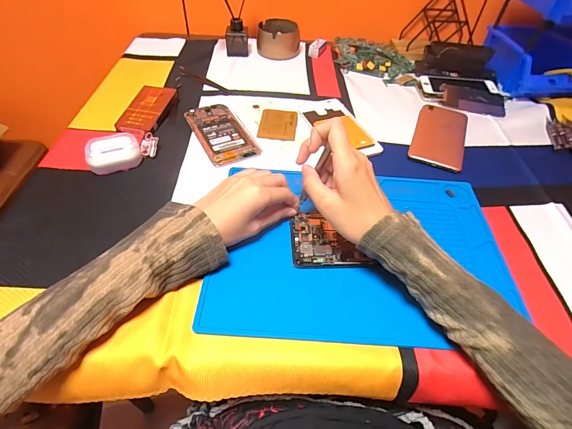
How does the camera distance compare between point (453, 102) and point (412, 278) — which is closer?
point (412, 278)

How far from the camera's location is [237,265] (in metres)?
0.361

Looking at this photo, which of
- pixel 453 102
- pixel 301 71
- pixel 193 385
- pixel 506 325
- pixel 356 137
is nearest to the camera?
pixel 506 325

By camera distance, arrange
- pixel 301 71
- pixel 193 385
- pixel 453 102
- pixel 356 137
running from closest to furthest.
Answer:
1. pixel 193 385
2. pixel 356 137
3. pixel 453 102
4. pixel 301 71

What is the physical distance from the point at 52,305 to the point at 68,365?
52 mm

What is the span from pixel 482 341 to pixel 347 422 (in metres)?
0.146

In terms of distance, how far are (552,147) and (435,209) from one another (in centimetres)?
25.6

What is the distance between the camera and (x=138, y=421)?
2.928 feet

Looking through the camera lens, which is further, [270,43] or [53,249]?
[270,43]

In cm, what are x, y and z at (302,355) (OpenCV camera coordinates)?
(1.5, 12.9, 31.3)

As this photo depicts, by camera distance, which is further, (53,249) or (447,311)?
(53,249)

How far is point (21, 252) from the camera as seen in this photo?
14.31 inches

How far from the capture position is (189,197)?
16.79 inches

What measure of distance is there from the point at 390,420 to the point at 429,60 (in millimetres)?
619

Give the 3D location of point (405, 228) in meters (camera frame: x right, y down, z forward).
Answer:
(0.109, 0.013, 0.315)

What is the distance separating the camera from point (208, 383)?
303 mm

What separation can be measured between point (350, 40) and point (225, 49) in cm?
25.6

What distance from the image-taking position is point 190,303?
33.1 centimetres

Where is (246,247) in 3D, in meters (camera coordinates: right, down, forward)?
(-0.043, 0.036, 0.377)

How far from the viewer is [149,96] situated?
539mm

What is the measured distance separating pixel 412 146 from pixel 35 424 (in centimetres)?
69.0

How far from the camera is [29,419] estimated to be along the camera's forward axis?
494mm

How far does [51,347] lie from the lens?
265 millimetres
